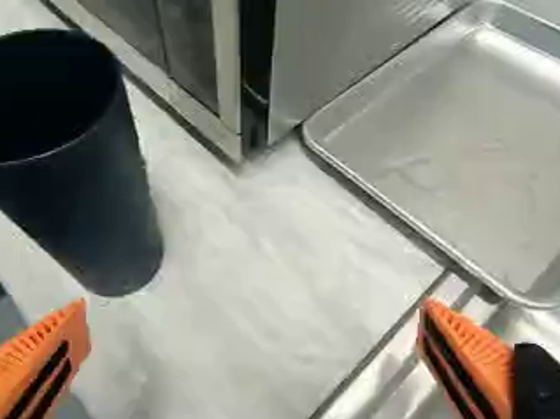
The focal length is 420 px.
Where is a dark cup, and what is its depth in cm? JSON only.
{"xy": [28, 113], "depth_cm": 23.7}
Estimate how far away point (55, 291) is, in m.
0.314
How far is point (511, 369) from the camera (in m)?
0.126
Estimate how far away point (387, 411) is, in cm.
26.9
